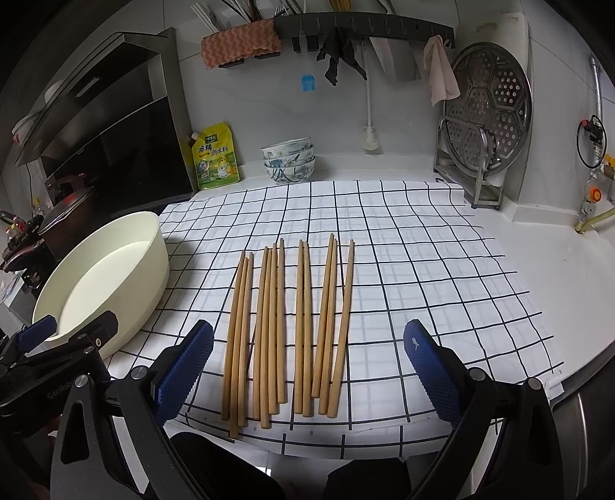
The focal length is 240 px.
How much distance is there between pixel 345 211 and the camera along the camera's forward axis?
15.96 inches

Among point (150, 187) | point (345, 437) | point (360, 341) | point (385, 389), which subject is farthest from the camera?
point (150, 187)

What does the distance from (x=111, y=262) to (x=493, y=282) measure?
624 millimetres

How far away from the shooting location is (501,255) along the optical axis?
0.905 feet

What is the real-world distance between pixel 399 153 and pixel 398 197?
22.0cm

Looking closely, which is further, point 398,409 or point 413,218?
point 413,218

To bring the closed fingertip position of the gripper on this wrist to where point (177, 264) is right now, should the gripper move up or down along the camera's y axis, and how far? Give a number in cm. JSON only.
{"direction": "up", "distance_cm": 3.3}

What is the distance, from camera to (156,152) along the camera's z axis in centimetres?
49.0

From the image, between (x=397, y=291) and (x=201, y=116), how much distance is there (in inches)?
25.04

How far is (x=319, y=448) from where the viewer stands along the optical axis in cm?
14.2

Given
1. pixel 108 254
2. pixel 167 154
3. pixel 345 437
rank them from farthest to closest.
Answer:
pixel 167 154 > pixel 108 254 > pixel 345 437

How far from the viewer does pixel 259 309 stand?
0.253 meters

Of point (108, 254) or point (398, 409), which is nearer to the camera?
point (398, 409)

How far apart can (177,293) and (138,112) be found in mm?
529

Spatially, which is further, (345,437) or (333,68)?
(333,68)

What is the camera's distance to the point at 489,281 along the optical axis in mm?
245

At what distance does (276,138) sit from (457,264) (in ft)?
1.678

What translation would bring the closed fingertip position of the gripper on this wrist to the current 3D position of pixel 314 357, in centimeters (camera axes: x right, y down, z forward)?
(0.4, 5.1, 7.8)

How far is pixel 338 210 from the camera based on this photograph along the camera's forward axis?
41.0 cm

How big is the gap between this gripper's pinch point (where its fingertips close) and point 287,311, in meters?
0.127

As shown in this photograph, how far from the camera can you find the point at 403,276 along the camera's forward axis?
0.904ft

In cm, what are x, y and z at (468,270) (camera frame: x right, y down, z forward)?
(21.4, 1.1, 26.5)

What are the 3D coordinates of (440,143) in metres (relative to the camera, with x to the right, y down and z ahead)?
(0.344, -0.311, 0.491)

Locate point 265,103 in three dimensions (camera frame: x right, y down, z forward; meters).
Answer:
(-0.109, -0.399, 0.488)

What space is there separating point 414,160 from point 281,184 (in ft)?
1.182

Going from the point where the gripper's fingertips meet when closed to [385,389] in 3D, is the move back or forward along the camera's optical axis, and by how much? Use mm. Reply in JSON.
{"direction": "forward", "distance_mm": 45}

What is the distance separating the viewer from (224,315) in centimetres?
25.4
